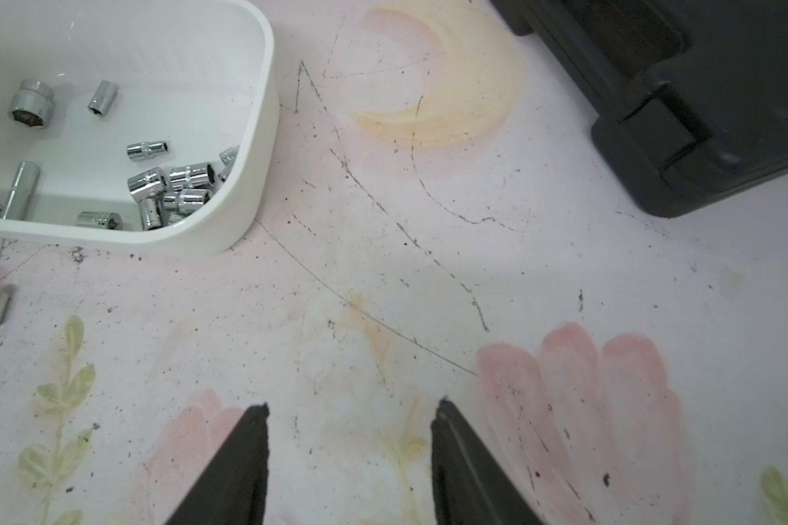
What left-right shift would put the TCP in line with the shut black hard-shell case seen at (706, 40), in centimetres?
Right by 20.1 centimetres.
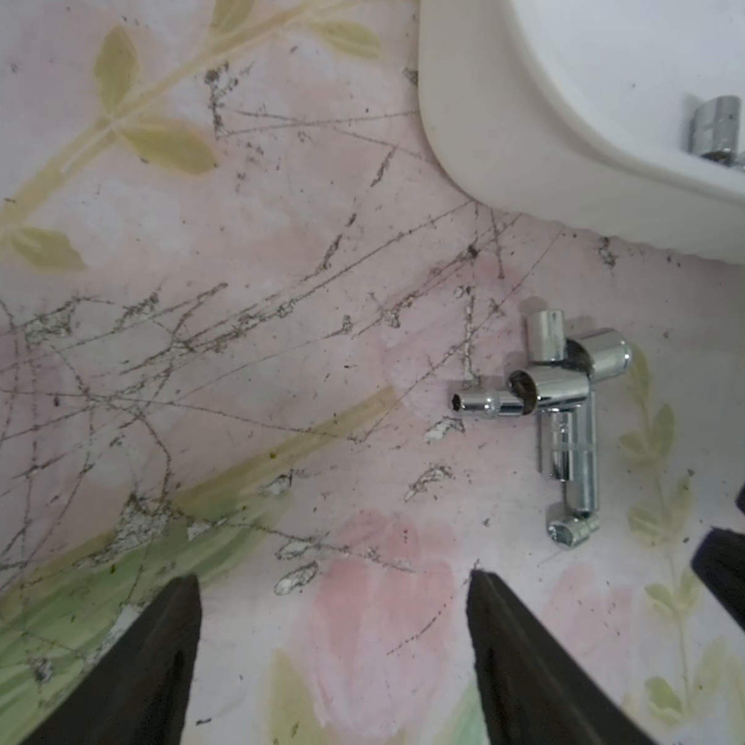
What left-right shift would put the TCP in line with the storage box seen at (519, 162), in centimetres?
Right by 5.7 centimetres.
